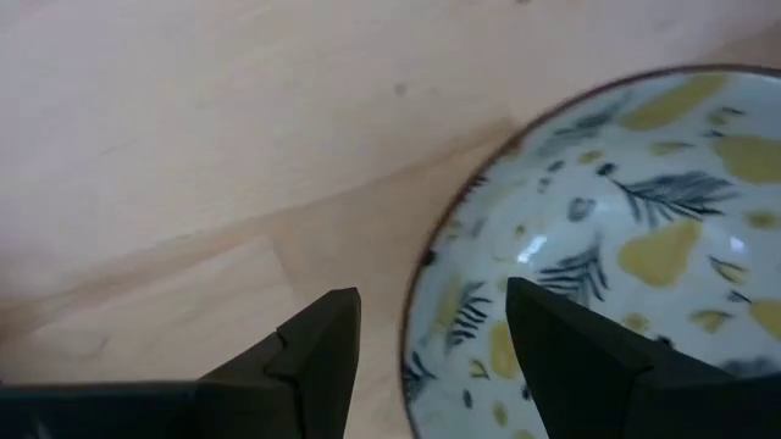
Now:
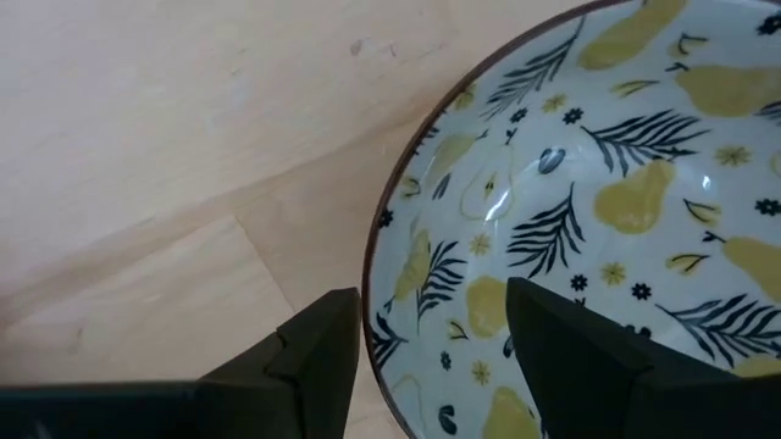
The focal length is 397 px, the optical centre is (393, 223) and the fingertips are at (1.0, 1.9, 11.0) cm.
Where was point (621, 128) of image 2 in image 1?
[652, 185]
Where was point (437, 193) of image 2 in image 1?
[471, 234]
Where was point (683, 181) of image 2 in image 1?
[711, 239]
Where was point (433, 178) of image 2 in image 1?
[470, 221]
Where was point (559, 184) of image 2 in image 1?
[587, 233]
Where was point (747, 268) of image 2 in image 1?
[772, 331]
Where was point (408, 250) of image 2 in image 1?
[442, 288]
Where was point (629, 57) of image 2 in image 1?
[668, 122]
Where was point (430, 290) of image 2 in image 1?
[456, 327]
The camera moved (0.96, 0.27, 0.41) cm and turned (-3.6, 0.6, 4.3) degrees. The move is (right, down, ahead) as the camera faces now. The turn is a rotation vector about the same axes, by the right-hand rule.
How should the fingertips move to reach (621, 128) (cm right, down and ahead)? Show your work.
Same point in image 1: (652, 185)
Lens distortion: small
With the camera's turn undone = (652, 185) rotated by (3.6, -0.6, -4.3) degrees = (644, 141)
Disparity in x = 644 − 621 = 23 px
Pixels from centre = 644 − 393 = 251 px
Depth = (focal length × move right − pixels from centre × move ahead) / disparity = (397 × 0.96 − 251 × 0.41) / 23 = (381.12 − 102.91) / 23 = 278.21 / 23 = 12.1 cm
Right of the camera = (x − centre x) × depth / focal length = (621 − 393) × 12.1 / 397 = 6.9 cm
Down from the camera = (y − centre y) × depth / focal length = (128 − 223) × 12.1 / 397 = -2.9 cm
From the fingertips = (right, down, depth) − fingertips = (6.9, -2.9, 12.1) − (1.0, 1.9, 11.0) = (5.9, -4.8, 1.1) cm
Between the fingers? no
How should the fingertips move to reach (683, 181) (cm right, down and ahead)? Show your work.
Same point in image 1: (711, 239)
Lens distortion: small
With the camera's turn undone = (711, 239) rotated by (3.6, -0.6, -4.3) degrees = (704, 190)
Disparity in x = 704 − 683 = 21 px
Pixels from centre = 704 − 393 = 311 px
Depth = (focal length × move right − pixels from centre × move ahead) / disparity = (397 × 0.96 − 311 × 0.41) / 21 = (381.12 − 127.51) / 21 = 253.61 / 21 = 12.1 cm
Right of the camera = (x − centre x) × depth / focal length = (683 − 393) × 12.1 / 397 = 8.8 cm
Down from the camera = (y − centre y) × depth / focal length = (181 − 223) × 12.1 / 397 = -1.3 cm
From the fingertips = (right, down, depth) − fingertips = (8.8, -1.3, 12.1) − (1.0, 1.9, 11.0) = (7.8, -3.2, 1.1) cm
Between the fingers? no
